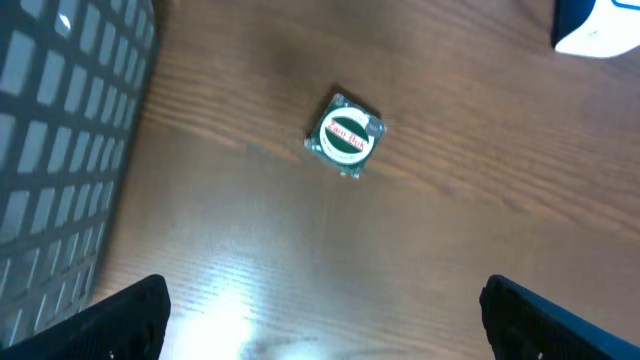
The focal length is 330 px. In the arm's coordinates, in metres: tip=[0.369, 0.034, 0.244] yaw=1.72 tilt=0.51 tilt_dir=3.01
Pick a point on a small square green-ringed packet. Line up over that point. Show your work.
Small square green-ringed packet: pixel (343, 139)
Going straight down, the gripper lands at: (285, 219)
Error right in the picture ≈ 0.057 m
Error up in the picture ≈ 0.081 m
Picture right, in the arm's axes = (cos(yaw), sin(yaw)) = (cos(1.72), sin(1.72)) = (-0.149, 0.989)
Picture up, in the arm's axes = (-sin(yaw), cos(yaw)) = (-0.989, -0.149)
Move = error right × picture right + error up × picture up = 0.057 × (-0.149, 0.989) + 0.081 × (-0.989, -0.149) = (-0.089, 0.044) m
Target = tip + move = (0.369, 0.034) + (-0.089, 0.044) = (0.280, 0.078) m
Distance to move = √((-0.089)² + 0.044²) = 0.099 m
Already lined up (within 0.02 m)? 0.099 ≥ 0.02, so no
